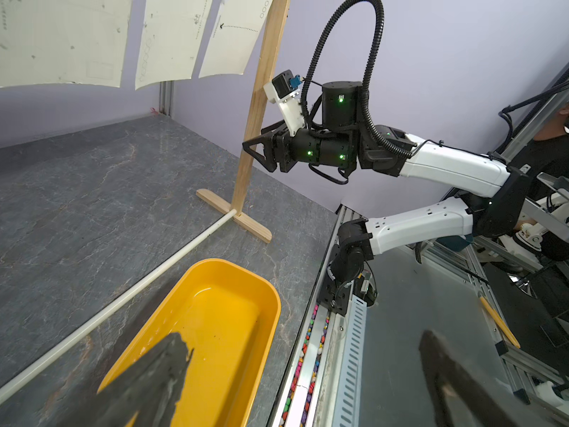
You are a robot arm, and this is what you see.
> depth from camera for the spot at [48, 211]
~18.2 inches
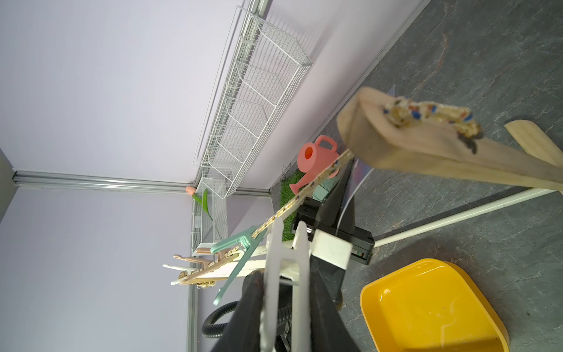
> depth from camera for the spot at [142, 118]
~24.1 inches
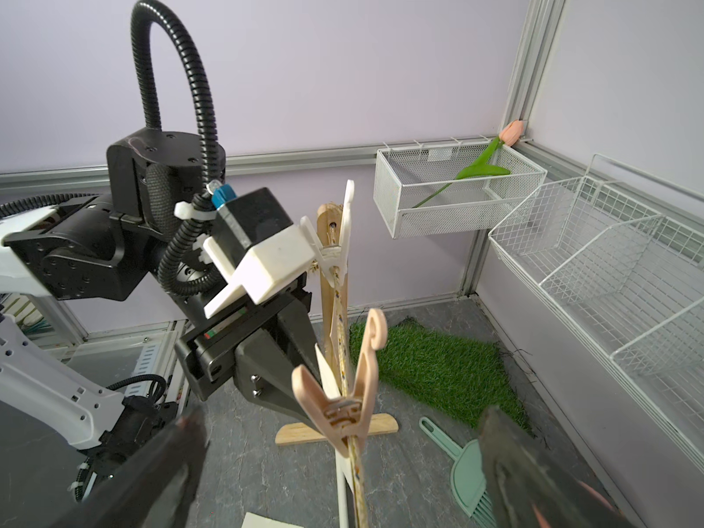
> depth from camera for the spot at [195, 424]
~3.6 inches
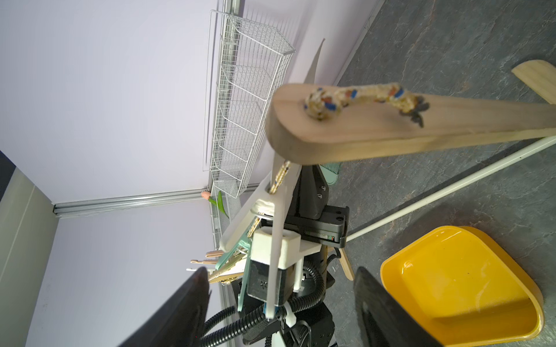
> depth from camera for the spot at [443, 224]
~16.3 inches
